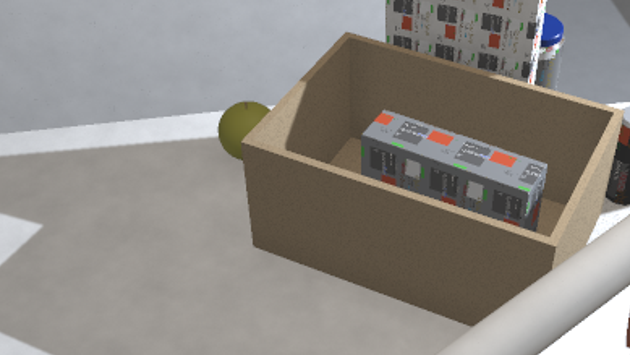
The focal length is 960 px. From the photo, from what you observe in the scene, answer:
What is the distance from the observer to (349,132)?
1366 mm

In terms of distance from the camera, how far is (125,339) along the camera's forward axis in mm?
1121

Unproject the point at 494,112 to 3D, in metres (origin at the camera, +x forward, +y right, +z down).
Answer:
(1.221, 0.232, -0.084)

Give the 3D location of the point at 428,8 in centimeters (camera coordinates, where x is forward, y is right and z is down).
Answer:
(120.5, 14.3, -21.2)

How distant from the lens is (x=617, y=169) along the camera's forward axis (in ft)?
3.993

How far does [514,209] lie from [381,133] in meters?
0.180

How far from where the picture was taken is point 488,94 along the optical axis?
3.969 ft

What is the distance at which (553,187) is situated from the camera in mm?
1246

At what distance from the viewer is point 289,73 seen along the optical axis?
1.755m

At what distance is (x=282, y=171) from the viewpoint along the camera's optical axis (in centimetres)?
110.6

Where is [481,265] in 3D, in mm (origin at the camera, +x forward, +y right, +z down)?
(1035, 183, 96)

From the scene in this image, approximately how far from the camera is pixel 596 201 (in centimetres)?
116.1

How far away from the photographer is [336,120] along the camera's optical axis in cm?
131.3
